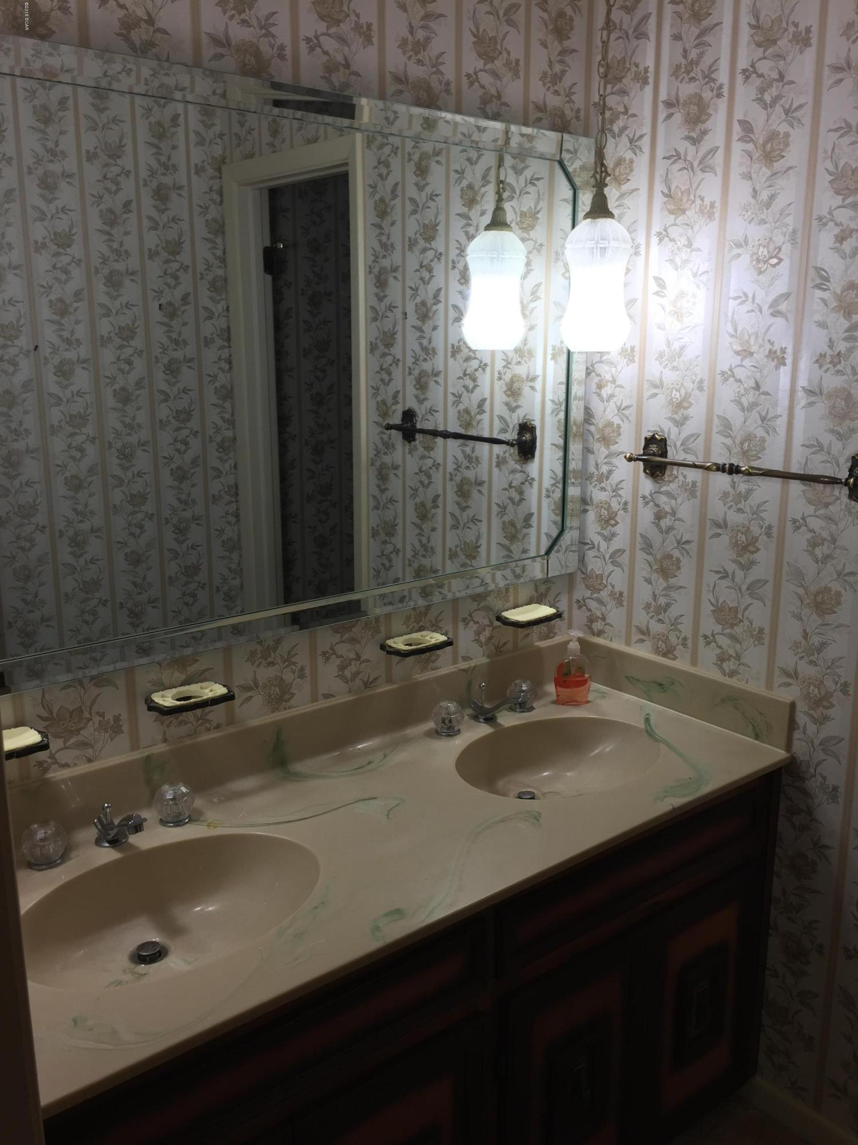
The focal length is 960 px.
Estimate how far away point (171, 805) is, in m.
1.514
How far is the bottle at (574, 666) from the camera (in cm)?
203.9
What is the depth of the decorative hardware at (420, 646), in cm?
187.6
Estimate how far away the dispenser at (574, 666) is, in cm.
203.9
